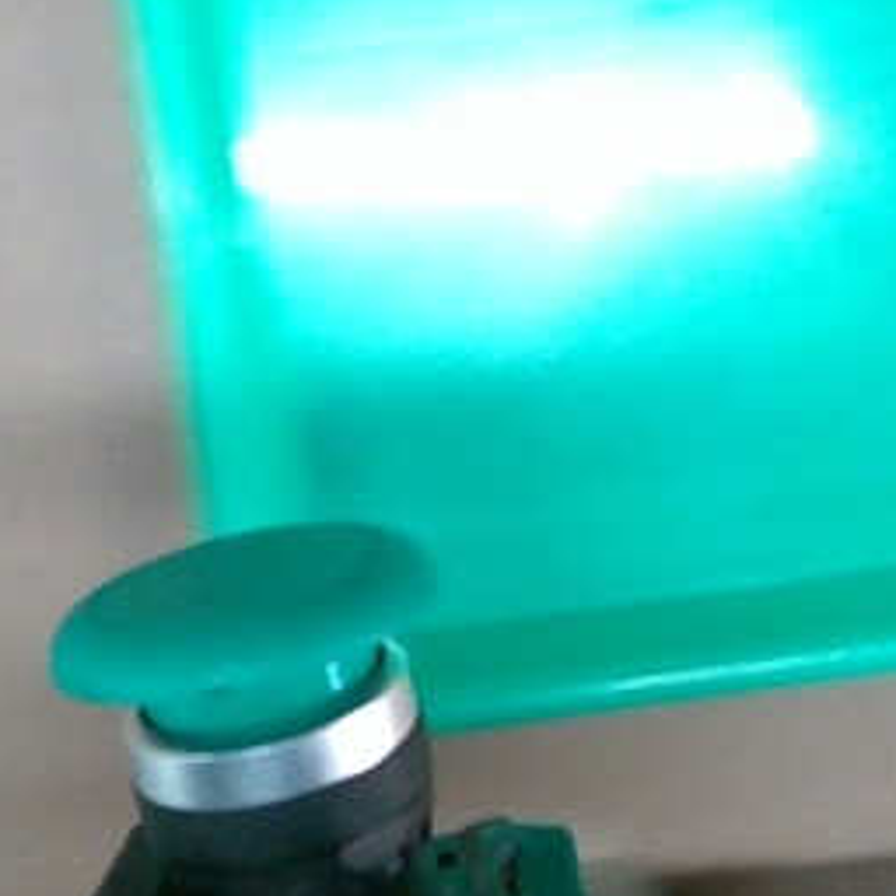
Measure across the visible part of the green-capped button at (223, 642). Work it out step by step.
True size ≈ 3.8 cm
Opposite edges: (53, 671), (426, 608)
Size in the image = √((426 − 53)² + (671 − 608)²) = 378 px
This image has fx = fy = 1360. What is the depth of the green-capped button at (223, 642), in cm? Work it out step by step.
Depth = focal length × true size / size in the image = 1360 × 3.8 / 378 = 13.7 cm
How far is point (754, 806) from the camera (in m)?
0.357
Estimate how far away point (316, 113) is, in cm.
33.5
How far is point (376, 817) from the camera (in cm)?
13.4
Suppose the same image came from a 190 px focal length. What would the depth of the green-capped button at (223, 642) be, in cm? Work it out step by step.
Depth = focal length × true size / size in the image = 190 × 3.8 / 378 = 1.9 cm
